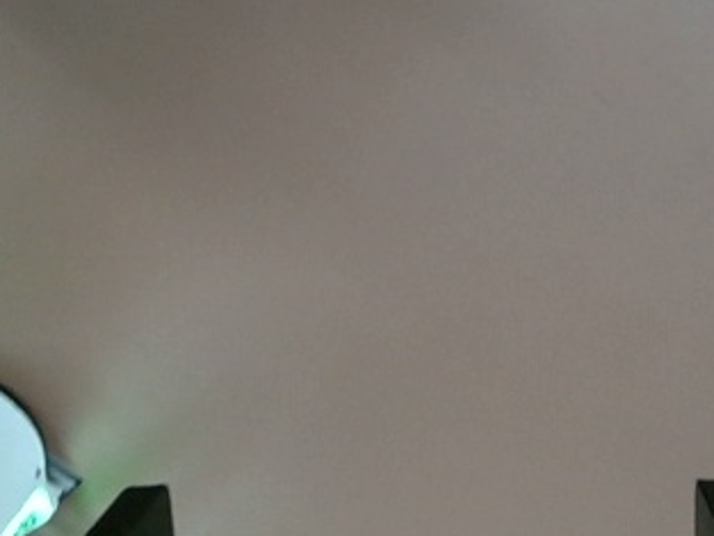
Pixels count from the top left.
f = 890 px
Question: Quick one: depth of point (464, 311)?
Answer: 628 mm

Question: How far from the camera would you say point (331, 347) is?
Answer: 664 mm

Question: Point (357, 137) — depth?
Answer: 579 mm

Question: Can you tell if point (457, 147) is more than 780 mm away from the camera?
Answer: no

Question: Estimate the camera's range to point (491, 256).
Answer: 603 mm

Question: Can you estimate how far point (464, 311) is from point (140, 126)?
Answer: 252 mm

